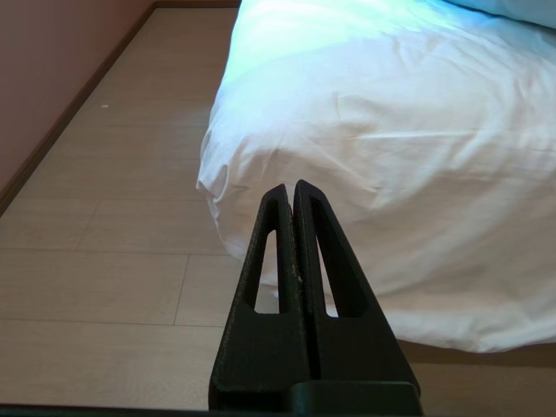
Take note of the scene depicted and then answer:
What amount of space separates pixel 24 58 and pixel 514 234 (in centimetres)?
139.2

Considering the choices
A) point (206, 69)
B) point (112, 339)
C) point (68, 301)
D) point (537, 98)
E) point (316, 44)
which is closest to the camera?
point (537, 98)

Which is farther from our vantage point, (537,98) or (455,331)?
(455,331)

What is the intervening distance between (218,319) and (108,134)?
85.9 cm

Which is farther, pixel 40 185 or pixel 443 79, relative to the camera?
pixel 40 185

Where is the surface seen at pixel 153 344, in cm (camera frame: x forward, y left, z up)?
(80.4, 26.4, -28.7)

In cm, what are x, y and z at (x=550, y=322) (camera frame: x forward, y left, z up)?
(49.3, -33.6, -14.0)

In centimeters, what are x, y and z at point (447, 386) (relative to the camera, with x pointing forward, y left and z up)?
(75.7, -32.5, -34.3)

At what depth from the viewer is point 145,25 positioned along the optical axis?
216.8 centimetres

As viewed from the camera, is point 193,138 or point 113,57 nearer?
point 193,138

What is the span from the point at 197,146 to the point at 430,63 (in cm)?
97.8

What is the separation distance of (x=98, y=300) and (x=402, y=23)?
0.817 meters

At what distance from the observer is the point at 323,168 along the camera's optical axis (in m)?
0.387

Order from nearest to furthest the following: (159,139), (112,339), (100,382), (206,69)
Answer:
1. (100,382)
2. (112,339)
3. (159,139)
4. (206,69)

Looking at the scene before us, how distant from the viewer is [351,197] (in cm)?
40.2

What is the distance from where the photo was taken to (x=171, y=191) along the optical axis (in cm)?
114.3

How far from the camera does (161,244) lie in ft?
3.263

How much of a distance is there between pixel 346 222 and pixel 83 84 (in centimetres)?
152.7

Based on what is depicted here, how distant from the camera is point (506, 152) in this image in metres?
0.377

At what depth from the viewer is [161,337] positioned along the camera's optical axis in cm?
81.5

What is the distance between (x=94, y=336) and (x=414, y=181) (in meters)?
0.740

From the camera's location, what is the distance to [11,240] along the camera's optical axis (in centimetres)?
99.9

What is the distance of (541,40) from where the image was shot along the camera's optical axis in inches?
18.82
